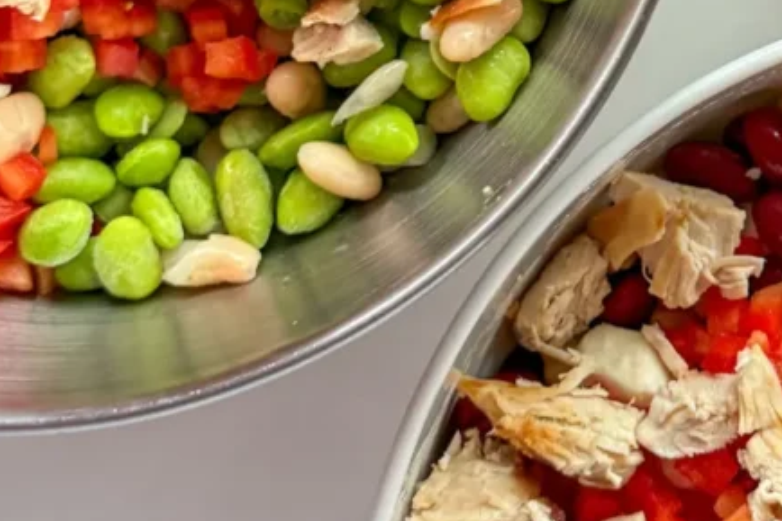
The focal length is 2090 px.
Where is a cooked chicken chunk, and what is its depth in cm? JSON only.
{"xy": [563, 426], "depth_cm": 34.2}
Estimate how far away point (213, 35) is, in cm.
36.3
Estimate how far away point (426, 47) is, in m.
0.356
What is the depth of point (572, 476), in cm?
34.8
